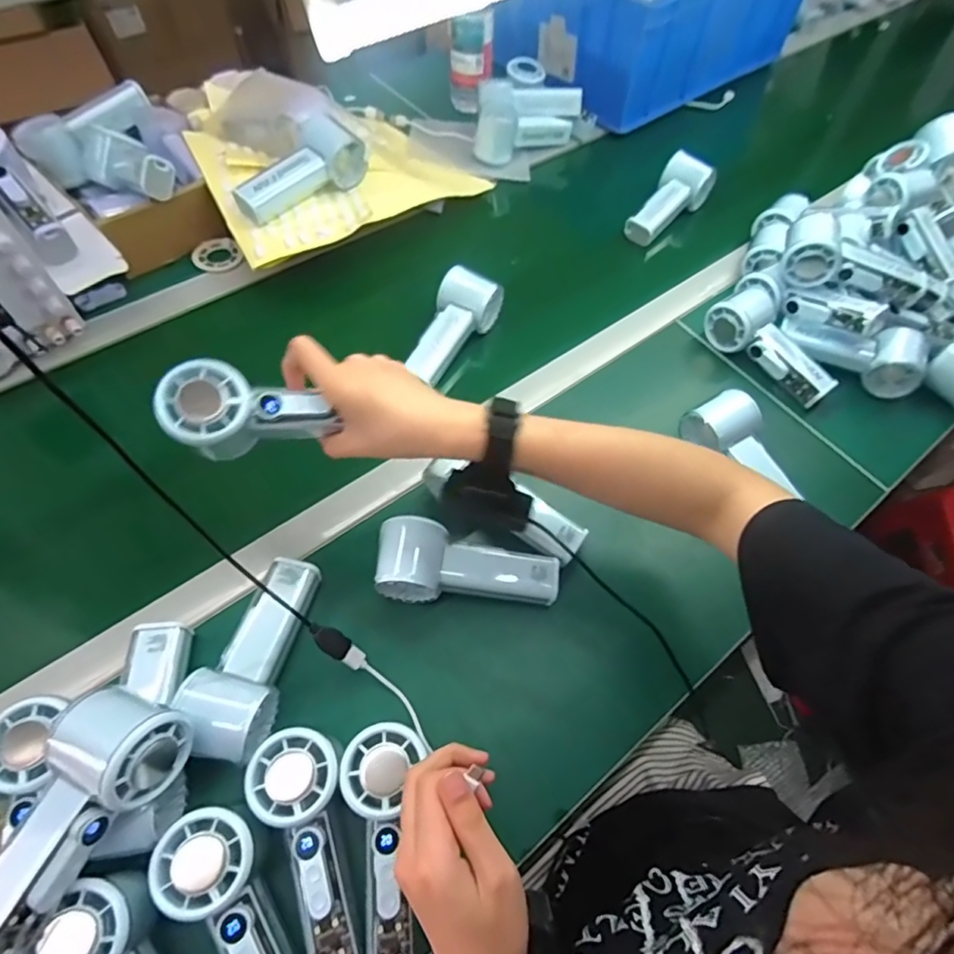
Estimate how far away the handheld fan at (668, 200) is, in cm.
73.7
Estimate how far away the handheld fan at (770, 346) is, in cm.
61.6
